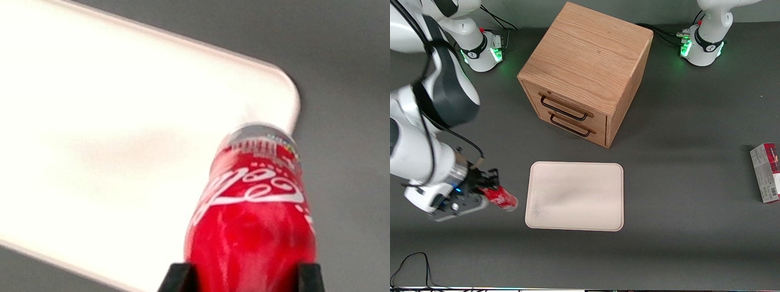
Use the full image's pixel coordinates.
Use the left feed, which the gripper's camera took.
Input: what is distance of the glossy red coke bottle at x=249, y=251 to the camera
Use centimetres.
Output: 14.4 cm
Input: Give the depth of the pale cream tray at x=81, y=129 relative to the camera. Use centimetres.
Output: 53.4 cm
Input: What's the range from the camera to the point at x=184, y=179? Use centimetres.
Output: 51.3 cm
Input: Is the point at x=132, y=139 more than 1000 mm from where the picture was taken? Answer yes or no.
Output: no
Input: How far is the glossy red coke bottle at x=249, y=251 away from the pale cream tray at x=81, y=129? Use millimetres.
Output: 417 mm
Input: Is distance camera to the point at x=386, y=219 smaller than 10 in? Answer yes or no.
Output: no
